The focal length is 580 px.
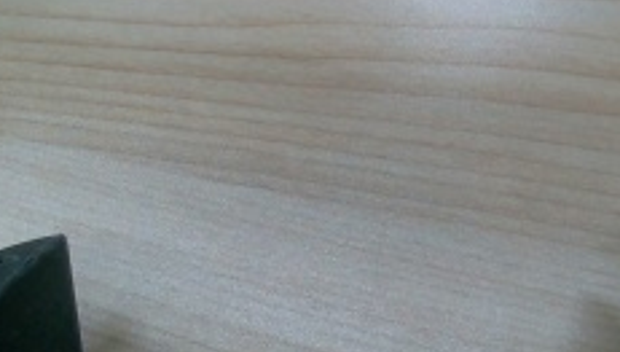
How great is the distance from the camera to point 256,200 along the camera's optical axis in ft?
0.371

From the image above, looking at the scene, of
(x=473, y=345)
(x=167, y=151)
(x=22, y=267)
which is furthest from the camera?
(x=167, y=151)

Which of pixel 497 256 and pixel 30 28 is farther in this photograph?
pixel 30 28

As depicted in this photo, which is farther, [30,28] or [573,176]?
[30,28]

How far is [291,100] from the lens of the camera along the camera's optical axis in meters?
0.126

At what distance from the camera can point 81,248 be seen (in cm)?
10.8

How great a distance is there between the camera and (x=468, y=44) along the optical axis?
0.439 ft

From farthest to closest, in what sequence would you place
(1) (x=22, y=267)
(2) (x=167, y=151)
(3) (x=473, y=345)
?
(2) (x=167, y=151) → (3) (x=473, y=345) → (1) (x=22, y=267)

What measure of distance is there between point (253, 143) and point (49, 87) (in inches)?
1.87

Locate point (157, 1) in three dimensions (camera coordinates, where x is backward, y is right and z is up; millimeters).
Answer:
(-142, -36, 41)

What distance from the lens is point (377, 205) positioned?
113mm

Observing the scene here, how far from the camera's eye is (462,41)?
134 mm

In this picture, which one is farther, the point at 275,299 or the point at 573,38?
the point at 573,38

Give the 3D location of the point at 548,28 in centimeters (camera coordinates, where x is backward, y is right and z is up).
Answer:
(-13.7, 5.5, 3.4)

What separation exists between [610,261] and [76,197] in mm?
102

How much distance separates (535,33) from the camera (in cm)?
13.6

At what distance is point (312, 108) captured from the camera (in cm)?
12.5

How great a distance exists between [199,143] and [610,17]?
0.325ft

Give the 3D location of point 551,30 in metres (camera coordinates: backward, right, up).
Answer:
(-0.136, 0.055, 0.033)

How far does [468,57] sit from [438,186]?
3.5 centimetres

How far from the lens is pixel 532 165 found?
0.117m
